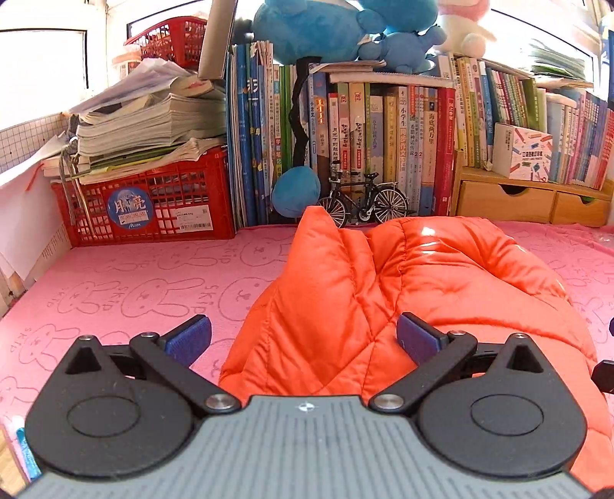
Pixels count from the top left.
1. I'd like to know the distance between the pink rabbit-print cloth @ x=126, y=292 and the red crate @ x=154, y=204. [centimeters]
16.3 cm
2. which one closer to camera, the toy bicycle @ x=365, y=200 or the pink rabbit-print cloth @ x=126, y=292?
The pink rabbit-print cloth
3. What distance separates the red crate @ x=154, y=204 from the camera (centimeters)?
41.1 cm
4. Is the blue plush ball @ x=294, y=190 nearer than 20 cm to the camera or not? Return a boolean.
False
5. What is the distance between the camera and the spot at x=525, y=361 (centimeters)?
7.0 cm
